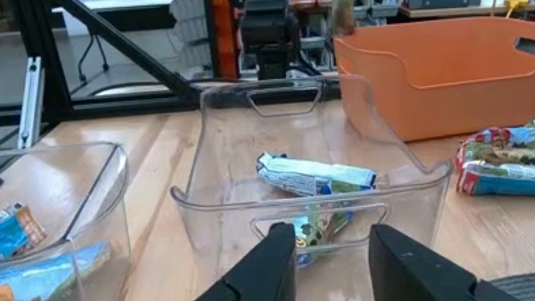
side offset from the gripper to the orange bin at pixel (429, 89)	right 14.5 centimeters
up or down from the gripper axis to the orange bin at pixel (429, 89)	down
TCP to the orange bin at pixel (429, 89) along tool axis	40.4 centimeters
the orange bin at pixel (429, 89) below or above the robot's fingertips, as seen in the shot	above
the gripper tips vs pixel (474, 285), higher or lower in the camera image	higher
